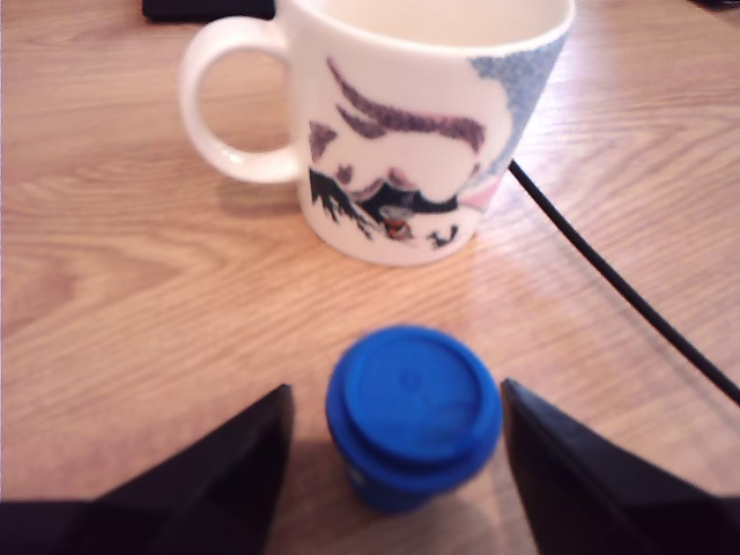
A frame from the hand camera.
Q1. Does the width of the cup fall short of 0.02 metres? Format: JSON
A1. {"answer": false}

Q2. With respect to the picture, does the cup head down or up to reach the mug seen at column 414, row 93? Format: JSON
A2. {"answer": "up"}

